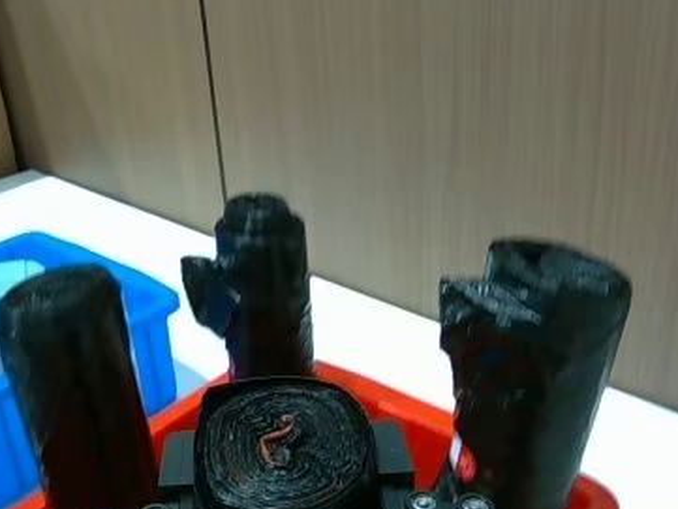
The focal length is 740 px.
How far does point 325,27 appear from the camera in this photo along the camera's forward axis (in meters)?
0.51

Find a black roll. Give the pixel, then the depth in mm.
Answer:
(280, 494), 140 mm

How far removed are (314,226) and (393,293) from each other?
0.09m

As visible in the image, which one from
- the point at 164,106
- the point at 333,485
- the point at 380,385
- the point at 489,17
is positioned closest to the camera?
the point at 333,485

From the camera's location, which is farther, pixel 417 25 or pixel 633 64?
pixel 417 25

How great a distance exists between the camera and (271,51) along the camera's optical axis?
554mm

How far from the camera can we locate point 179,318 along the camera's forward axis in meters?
0.56

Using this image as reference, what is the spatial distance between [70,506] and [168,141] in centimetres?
48.0

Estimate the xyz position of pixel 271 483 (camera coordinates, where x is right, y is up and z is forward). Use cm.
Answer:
(-1.3, -4.3, 14.2)

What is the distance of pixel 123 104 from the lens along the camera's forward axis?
717mm

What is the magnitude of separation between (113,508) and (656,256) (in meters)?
0.31

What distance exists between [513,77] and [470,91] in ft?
0.10

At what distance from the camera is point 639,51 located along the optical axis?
38.1 cm

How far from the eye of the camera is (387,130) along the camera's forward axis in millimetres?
506

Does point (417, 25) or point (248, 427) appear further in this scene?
point (417, 25)

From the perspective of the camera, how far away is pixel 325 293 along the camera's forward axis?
58.7 centimetres

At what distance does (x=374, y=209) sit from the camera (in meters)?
0.54

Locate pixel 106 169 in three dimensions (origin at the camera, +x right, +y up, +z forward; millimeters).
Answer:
(-253, 92, 782)
